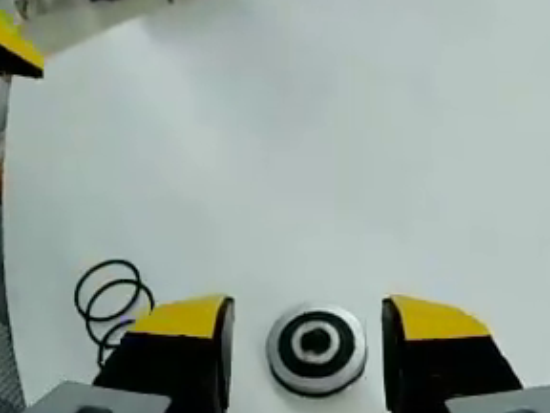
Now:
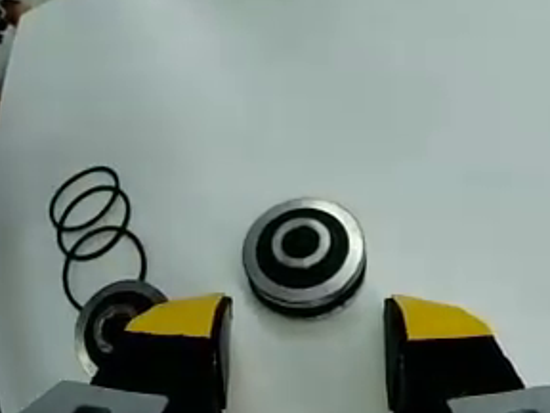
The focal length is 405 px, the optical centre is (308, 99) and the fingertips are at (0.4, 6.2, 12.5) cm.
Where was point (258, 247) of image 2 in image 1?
[280, 342]
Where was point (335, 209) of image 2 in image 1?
[343, 312]
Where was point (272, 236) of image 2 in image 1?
[291, 335]
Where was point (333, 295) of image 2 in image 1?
[343, 381]
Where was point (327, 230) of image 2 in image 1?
[337, 332]
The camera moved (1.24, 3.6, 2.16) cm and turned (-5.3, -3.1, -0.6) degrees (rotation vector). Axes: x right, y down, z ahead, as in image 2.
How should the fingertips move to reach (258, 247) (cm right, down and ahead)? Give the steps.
Match in image 1: (280, 342)
Lens distortion: too large to triangulate
Depth by eye ≈ 13.1 cm
Right of the camera ≈ -1.7 cm
Down from the camera ≈ 5.1 cm
From the fingertips = (right, down, depth) − fingertips = (-1.7, 5.1, 13.1) − (0.4, 6.2, 12.5) = (-2.1, -1.1, 0.6) cm
Is that point where the fingertips would close? maybe
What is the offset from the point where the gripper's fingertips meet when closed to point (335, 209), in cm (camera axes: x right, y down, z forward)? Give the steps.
Match in image 1: (343, 312)
Lens distortion: too large to triangulate
Depth by eye ≈ 13.8 cm
Right of the camera ≈ 0.9 cm
Down from the camera ≈ 3.9 cm
From the fingertips = (right, down, depth) − fingertips = (0.9, 3.9, 13.8) − (0.4, 6.2, 12.5) = (0.5, -2.3, 1.3) cm
Is that point where the fingertips would close? no
